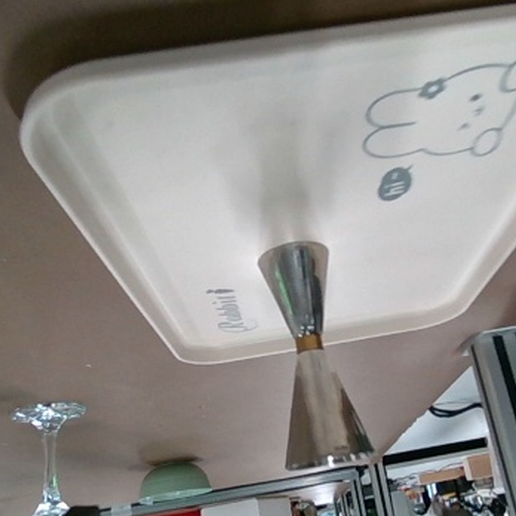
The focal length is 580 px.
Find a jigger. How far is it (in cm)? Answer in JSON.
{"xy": [326, 433], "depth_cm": 27.9}
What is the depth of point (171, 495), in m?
1.039
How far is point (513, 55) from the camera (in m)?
0.203
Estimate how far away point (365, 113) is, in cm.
21.9
